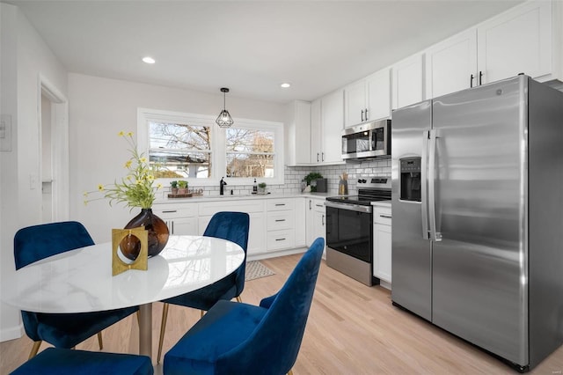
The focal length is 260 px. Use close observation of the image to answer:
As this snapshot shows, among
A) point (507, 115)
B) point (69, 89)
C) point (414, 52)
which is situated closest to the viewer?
point (507, 115)

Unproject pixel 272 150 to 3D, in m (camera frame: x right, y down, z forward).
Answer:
(-0.16, -0.65, 4.65)

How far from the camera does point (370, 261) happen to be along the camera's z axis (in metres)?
2.91

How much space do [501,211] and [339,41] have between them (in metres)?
1.96

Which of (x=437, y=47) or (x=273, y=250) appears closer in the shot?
(x=437, y=47)

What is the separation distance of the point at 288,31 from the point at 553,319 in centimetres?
297

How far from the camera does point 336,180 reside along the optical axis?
14.4ft

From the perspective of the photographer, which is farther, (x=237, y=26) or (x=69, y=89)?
(x=69, y=89)

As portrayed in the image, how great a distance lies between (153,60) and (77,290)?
268 centimetres

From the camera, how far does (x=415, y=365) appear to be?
170 cm

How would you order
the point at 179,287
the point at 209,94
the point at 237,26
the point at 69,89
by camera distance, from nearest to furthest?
the point at 179,287, the point at 237,26, the point at 69,89, the point at 209,94

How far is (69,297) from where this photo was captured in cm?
97

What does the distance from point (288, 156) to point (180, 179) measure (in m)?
1.83

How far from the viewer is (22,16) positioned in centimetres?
210

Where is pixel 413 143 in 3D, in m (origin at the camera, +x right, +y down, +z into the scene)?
(1.11, -0.37, 2.23)

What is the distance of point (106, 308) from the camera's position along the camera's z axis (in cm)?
88

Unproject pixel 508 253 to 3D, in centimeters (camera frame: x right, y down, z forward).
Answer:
(142, 42, 165)

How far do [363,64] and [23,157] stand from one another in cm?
337

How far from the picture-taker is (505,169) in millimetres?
1648

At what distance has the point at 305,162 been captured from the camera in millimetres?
4480

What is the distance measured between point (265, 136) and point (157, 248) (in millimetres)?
3413

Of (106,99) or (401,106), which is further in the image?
(106,99)

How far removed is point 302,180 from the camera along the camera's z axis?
4.86 meters
